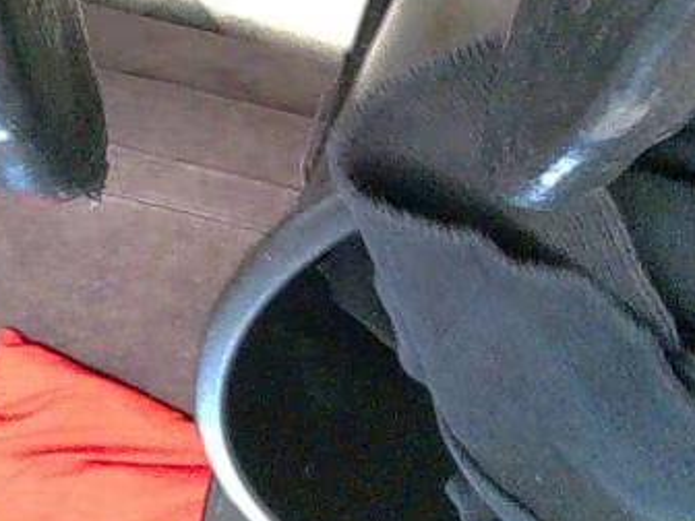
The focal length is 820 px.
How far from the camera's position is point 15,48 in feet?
0.216

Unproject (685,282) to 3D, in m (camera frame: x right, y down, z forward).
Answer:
(0.043, 0.003, 0.112)

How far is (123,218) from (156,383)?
150 mm

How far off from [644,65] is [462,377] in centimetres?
9.2

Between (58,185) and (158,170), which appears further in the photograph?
(158,170)

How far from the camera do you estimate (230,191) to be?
64.6cm

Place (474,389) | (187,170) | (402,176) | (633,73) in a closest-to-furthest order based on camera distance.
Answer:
(633,73)
(402,176)
(474,389)
(187,170)

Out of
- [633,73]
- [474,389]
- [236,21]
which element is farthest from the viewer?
[236,21]

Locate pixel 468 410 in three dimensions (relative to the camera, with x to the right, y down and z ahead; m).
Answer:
(0.023, 0.029, 0.163)

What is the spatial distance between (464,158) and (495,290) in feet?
0.066

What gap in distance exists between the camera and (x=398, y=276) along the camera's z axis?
0.447ft

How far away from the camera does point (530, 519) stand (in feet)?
0.558

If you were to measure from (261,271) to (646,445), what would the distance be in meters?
0.091

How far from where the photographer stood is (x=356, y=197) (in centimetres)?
12.9

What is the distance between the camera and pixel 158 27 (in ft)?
2.691

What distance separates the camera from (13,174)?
0.267 ft

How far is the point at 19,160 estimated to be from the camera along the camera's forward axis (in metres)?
0.078

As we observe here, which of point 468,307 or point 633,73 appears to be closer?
point 633,73

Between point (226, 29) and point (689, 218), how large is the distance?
0.910m

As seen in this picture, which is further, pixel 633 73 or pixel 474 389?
pixel 474 389

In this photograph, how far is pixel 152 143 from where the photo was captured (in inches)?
26.08

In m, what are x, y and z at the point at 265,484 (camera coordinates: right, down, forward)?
(-0.028, 0.075, 0.281)

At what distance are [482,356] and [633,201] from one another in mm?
39
